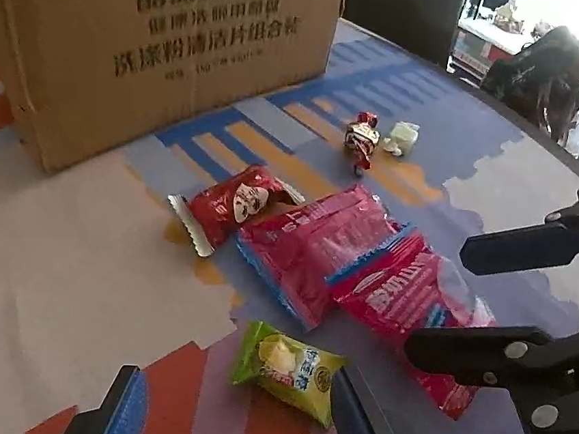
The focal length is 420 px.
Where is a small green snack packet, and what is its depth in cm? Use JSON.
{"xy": [291, 369], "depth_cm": 14.4}
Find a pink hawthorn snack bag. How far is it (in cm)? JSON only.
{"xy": [401, 288], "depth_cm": 15.2}
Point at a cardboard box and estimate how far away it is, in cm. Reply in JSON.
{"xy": [132, 11], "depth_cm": 17.7}
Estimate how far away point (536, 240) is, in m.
0.139
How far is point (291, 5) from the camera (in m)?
0.233
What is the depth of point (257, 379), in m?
0.149
